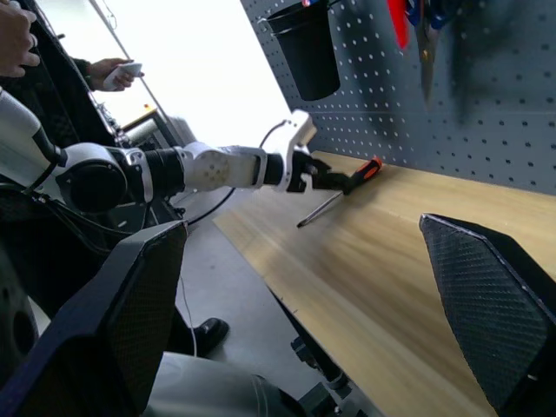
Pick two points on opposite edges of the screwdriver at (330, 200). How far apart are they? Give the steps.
Physical size ≈ 18.3 cm
Endpoints: (297, 227), (380, 160)
Apparent size = √((380 - 297)² + (227 - 160)²) = 107 px
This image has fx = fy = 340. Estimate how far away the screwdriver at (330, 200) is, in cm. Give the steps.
Depth = focal length · physical size / apparent size = 340 · 18.3 / 107 = 58.1 cm
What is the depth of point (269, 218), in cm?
64.3
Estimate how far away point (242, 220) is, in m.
0.693
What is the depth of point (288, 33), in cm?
43.0
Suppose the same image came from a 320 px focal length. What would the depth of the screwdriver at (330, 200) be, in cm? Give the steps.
Depth = focal length · physical size / apparent size = 320 · 18.3 / 107 = 54.7 cm
